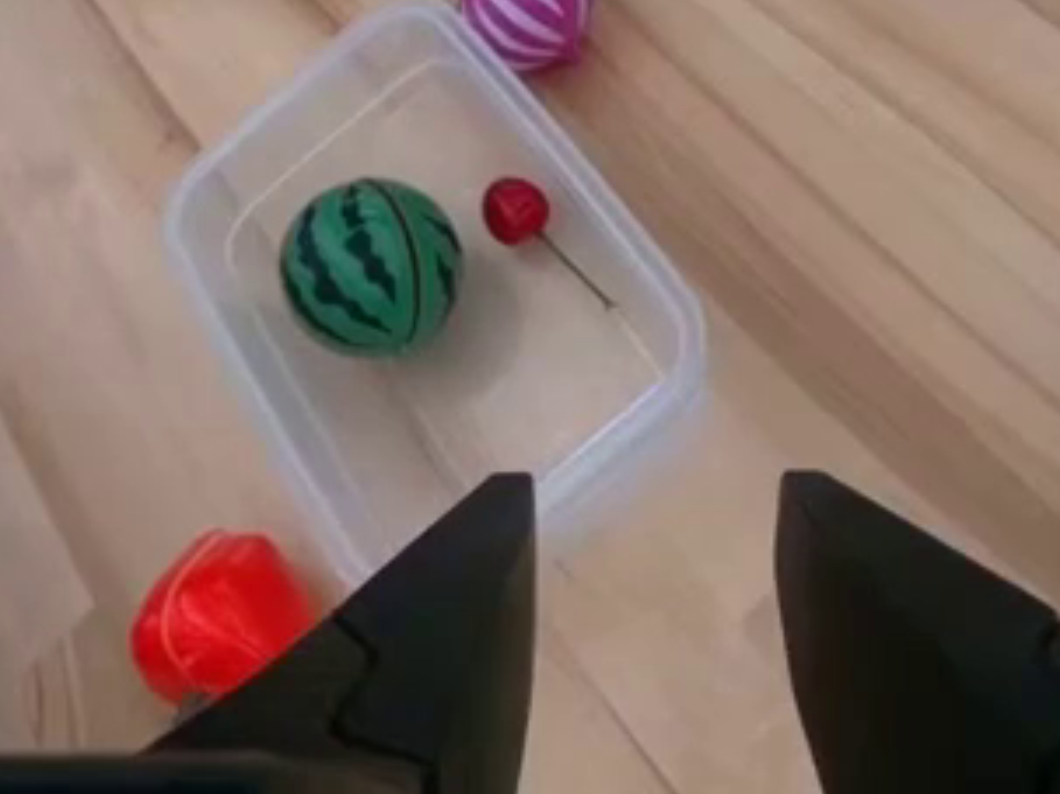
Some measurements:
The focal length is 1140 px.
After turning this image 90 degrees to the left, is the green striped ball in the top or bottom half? bottom
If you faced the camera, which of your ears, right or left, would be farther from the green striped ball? left
